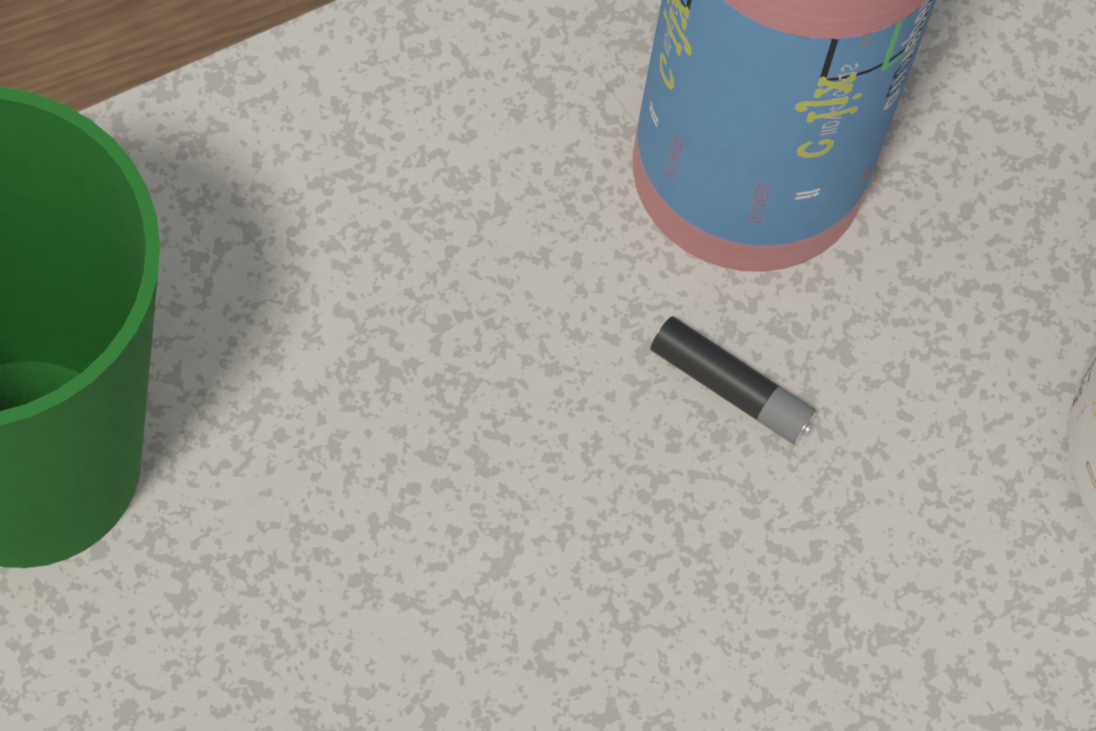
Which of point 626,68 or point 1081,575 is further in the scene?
point 626,68

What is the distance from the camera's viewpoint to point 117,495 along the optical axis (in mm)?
632

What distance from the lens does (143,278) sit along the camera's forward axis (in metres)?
0.554

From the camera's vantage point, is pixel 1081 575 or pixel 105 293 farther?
pixel 1081 575

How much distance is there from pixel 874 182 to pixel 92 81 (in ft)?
3.131

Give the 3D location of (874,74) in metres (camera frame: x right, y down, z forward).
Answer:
(0.074, -0.066, 0.609)

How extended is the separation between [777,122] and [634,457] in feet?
0.319

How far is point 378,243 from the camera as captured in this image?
688 mm

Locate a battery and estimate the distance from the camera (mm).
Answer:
(733,380), 667 mm

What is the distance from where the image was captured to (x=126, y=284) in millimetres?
601

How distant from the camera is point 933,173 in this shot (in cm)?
70.7

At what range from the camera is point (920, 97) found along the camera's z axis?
71.7 cm

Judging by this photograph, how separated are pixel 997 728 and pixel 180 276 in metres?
0.233

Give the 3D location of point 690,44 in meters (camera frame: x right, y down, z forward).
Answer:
(0.033, -0.074, 0.616)

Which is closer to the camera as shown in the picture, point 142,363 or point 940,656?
point 142,363

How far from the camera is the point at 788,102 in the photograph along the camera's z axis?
2.010 ft

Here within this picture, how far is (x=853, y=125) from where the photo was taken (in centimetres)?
62.9

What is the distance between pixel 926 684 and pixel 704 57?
0.162 m
